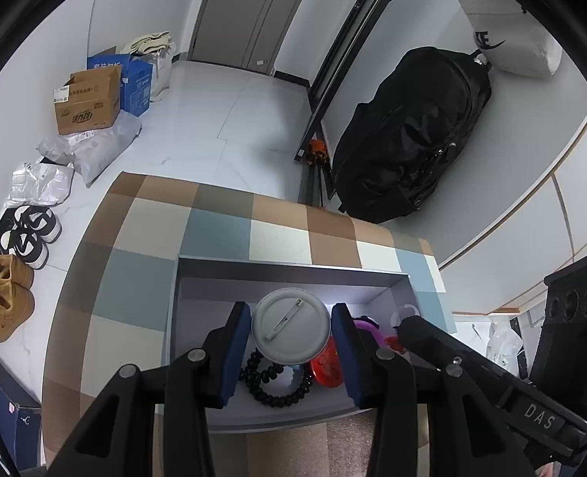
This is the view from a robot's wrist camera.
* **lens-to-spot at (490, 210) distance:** 311 mm.
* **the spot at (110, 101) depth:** 567 mm.
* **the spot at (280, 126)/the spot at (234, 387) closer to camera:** The spot at (234, 387).
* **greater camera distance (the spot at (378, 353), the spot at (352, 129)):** The spot at (352, 129).
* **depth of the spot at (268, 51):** 1695 mm.
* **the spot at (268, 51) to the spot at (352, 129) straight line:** 1903 mm.
